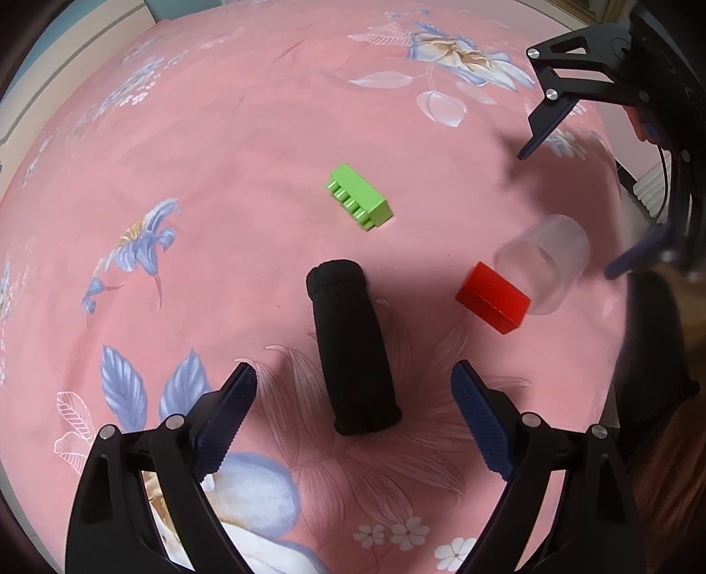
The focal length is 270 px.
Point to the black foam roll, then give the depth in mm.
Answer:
(353, 349), 121 mm

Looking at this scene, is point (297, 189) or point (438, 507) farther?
point (297, 189)

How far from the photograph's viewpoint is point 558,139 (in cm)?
19.2

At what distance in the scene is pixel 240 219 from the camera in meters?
0.170

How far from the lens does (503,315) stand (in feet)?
0.427

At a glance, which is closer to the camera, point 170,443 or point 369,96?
point 170,443

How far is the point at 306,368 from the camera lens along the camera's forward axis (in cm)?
14.3

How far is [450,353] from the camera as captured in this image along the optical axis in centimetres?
14.3

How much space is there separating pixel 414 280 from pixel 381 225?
0.135ft

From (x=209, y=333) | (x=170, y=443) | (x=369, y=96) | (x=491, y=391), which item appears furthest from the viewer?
(x=369, y=96)

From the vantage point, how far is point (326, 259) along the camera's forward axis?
6.37 inches

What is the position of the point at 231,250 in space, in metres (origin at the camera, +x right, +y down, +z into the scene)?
(-0.082, -0.029, 0.164)

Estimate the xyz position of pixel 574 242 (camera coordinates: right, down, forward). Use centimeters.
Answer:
(13.2, -3.1, 12.2)

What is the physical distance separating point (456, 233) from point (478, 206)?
3.2 centimetres

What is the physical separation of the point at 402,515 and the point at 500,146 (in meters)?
0.283

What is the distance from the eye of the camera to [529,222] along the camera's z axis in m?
0.168

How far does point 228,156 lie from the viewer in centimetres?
18.8

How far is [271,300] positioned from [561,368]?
0.192m
